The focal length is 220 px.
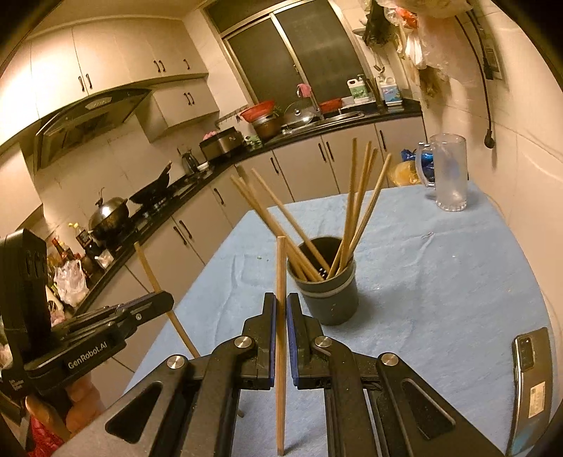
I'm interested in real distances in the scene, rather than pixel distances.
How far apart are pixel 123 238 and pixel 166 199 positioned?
15.71 inches

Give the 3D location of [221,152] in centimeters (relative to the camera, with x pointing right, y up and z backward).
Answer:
(-42.9, 69.7, -153.0)

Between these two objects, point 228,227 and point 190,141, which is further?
point 190,141

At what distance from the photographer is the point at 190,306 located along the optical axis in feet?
1.410

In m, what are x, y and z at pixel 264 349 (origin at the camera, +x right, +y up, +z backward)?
(-0.005, -0.040, -0.073)

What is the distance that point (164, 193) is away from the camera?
1288 millimetres

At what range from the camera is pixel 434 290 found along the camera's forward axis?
24.4 centimetres

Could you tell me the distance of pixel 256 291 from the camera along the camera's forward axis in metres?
0.397

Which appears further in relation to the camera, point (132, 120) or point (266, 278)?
point (132, 120)

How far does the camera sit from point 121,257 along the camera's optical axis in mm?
803

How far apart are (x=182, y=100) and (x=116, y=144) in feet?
2.173

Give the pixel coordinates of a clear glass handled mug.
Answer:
[449,172]

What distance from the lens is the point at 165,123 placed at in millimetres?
1299

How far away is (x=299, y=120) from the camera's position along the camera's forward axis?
5.652 ft

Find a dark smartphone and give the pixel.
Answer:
[531,359]

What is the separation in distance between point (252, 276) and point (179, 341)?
0.201 m

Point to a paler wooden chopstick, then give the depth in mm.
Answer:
(280, 267), 132 mm

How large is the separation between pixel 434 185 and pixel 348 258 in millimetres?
337

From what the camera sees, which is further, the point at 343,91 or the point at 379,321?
the point at 343,91

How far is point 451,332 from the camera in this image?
186 millimetres
